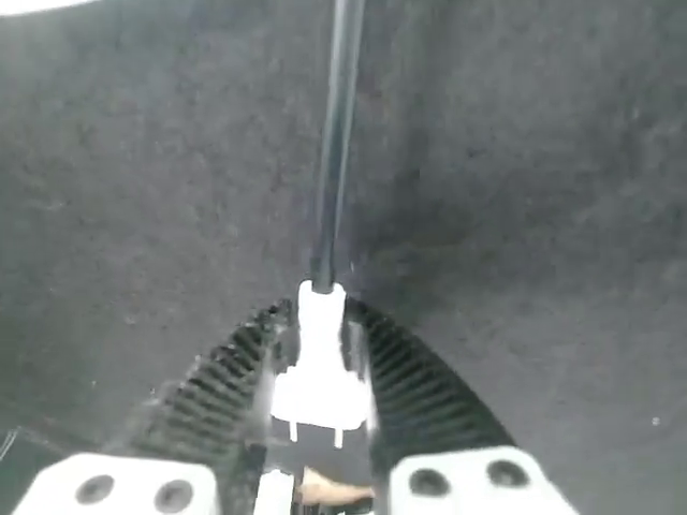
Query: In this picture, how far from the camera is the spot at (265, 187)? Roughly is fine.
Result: 13 cm
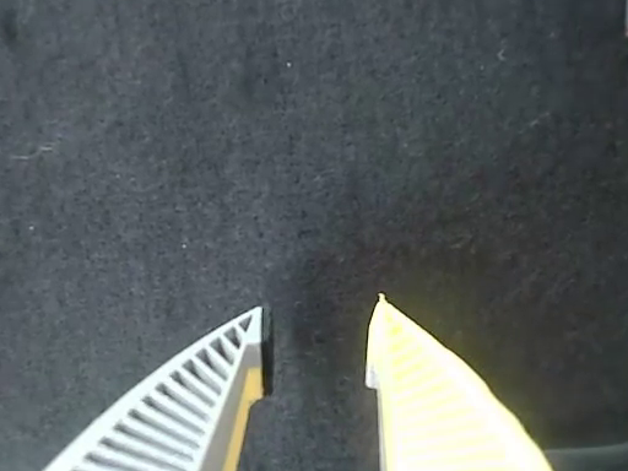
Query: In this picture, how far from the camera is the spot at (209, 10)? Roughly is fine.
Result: 13 cm
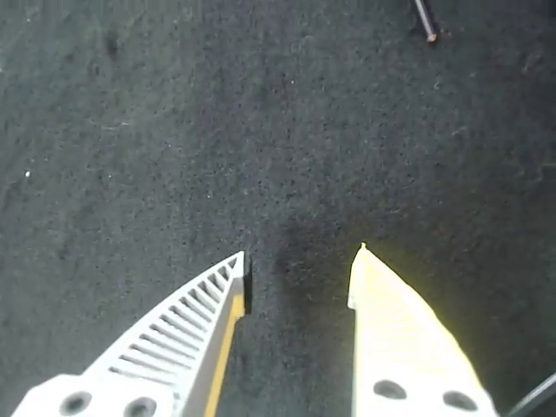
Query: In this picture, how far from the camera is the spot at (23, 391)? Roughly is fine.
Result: 17 cm
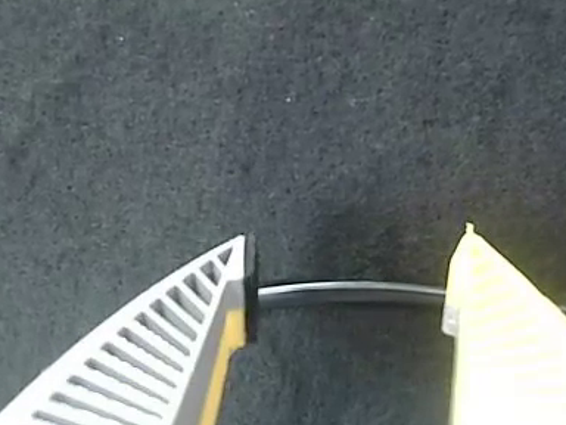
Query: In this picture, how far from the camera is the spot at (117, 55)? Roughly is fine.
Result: 15 cm
